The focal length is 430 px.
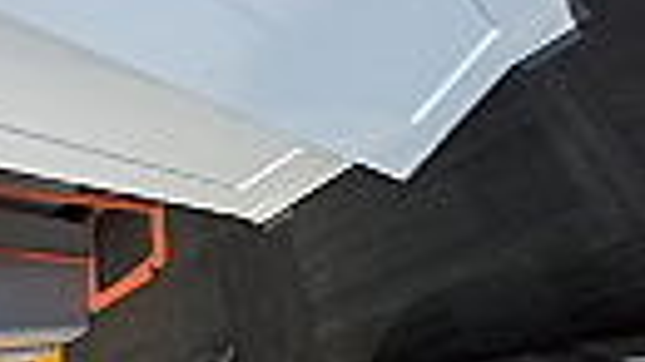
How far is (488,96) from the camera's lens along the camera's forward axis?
874 mm

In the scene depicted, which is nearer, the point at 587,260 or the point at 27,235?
the point at 587,260

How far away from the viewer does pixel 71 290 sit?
157.4 centimetres

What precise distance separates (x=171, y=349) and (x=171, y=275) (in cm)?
21.9

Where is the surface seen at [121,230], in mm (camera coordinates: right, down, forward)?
(-750, 185, 1585)

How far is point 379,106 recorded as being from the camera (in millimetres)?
759

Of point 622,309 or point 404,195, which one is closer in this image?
point 622,309

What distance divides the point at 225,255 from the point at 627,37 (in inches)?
40.48

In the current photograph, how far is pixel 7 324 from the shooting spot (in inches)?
53.99

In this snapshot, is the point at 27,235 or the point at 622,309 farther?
the point at 27,235

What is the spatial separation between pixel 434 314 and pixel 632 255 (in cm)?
33.4

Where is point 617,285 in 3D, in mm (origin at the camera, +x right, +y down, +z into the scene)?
(449, 158, 685)

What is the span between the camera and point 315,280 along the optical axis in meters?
1.021

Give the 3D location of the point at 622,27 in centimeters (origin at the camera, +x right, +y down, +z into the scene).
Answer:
(51.4, -26.4, 75.6)

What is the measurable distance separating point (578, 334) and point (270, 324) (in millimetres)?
653

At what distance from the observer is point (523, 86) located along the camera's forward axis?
835 mm

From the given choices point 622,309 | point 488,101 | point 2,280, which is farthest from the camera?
point 2,280

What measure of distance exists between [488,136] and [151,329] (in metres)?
1.137

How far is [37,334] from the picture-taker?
1.444 metres

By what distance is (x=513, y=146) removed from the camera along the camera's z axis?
0.822 metres

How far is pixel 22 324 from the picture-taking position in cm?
140.4

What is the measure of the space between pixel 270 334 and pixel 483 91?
736 mm

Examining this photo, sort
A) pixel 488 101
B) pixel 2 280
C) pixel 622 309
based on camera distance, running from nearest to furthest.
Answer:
pixel 622 309
pixel 488 101
pixel 2 280
